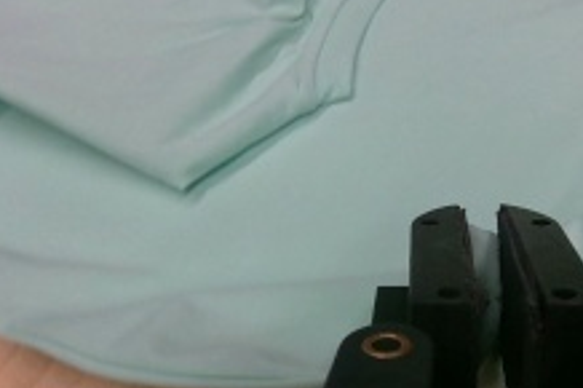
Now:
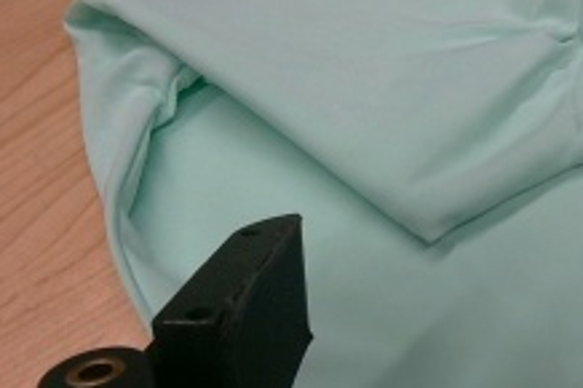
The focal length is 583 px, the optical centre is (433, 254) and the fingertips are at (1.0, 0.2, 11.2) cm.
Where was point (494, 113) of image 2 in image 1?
[233, 85]
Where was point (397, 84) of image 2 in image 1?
[151, 74]
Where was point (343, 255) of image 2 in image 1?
[112, 210]
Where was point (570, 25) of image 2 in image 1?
[298, 8]
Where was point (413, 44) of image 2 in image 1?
[165, 41]
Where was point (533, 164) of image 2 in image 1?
[260, 120]
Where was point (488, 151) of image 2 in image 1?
[225, 115]
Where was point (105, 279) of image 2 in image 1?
out of view
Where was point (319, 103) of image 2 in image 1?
[88, 99]
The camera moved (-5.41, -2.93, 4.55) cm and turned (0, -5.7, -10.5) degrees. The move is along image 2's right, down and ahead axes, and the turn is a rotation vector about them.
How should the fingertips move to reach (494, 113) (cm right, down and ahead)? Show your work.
Same point in image 1: (233, 85)
Lens distortion: small
Without the rotation = (233, 85) rotated by (0, 5.7, 10.5) degrees = (328, 62)
Disparity in x = 328 − 494 = -166 px
Pixels from centre = 328 − 433 = -105 px
Depth = (focal length × move right − pixels from centre × move ahead) / disparity = (583 × (-5.41) − (-105) × 4.55) / (-166) = (-3154.03 − (-477.75)) / (-166) = -2676.28 / (-166) = 16.1 cm
Right of the camera = (x − centre x) × depth / focal length = (494 − 433) × 16.1 / 583 = 1.7 cm
Down from the camera = (y − centre y) × depth / focal length = (113 − 254) × 16.1 / 583 = -3.9 cm
From the fingertips = (right, down, depth) − fingertips = (1.7, -3.9, 16.1) − (1.0, 0.2, 11.2) = (0.7, -4.1, 4.9) cm
If I closed now, would that point be between the fingertips? no
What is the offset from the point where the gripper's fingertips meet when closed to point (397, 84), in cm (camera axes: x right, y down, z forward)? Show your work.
Same point in image 1: (151, 74)
Lens distortion: small
Without the rotation = (151, 74) rotated by (0, 5.7, 10.5) degrees = (255, 40)
Disparity in x = 255 − 397 = -142 px
Pixels from centre = 255 − 433 = -178 px
Depth = (focal length × move right − pixels from centre × move ahead) / disparity = (583 × (-5.41) − (-178) × 4.55) / (-142) = (-3154.03 − (-809.9)) / (-142) = -2344.13 / (-142) = 16.5 cm
Right of the camera = (x − centre x) × depth / focal length = (397 − 433) × 16.5 / 583 = -1.0 cm
Down from the camera = (y − centre y) × depth / focal length = (84 − 254) × 16.5 / 583 = -4.8 cm
From the fingertips = (right, down, depth) − fingertips = (-1.0, -4.8, 16.5) − (1.0, 0.2, 11.2) = (-2.0, -5.0, 5.3) cm
If I closed now, would that point be between the fingertips? no
